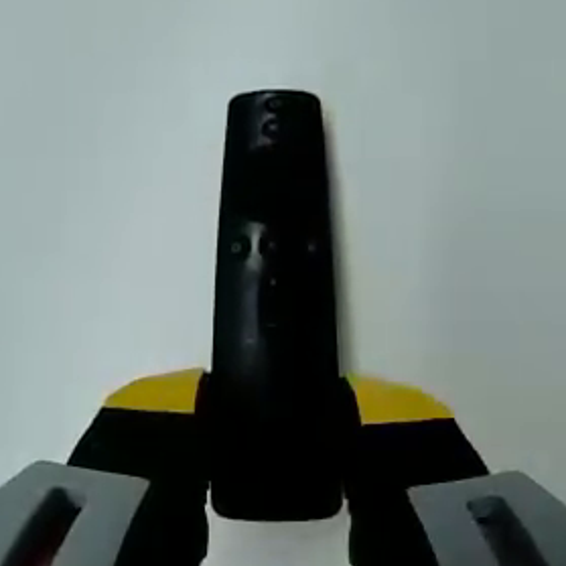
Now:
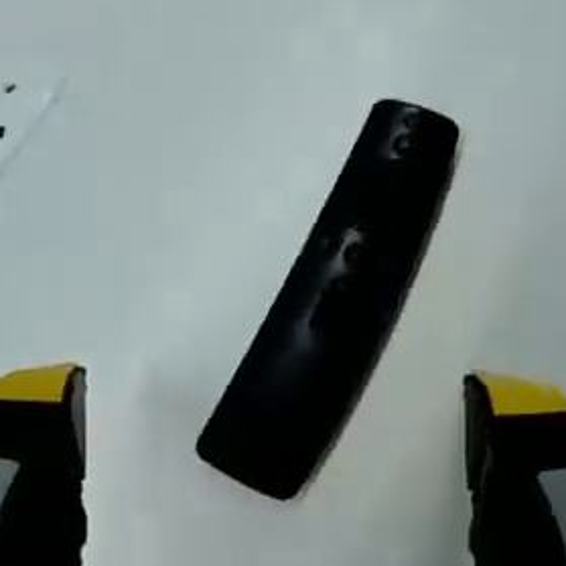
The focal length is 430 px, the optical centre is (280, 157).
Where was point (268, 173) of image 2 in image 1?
out of view
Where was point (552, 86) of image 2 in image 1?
[212, 11]
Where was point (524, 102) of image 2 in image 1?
[177, 31]
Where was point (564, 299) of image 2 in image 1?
[196, 184]
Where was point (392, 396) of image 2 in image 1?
[40, 284]
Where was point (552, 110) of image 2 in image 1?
[206, 30]
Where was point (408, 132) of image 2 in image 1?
moved
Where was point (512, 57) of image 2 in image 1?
out of view
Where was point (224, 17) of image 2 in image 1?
out of view
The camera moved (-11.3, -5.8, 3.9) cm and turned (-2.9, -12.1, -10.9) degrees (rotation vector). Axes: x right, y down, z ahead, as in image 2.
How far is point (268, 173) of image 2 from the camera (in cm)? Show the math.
In image 1: out of view, so can't triangulate
Estimated depth ≈ 18.4 cm
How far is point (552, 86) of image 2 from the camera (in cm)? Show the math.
In image 1: (212, 11)
Lens distortion: too large to triangulate
Estimated depth ≈ 18.7 cm
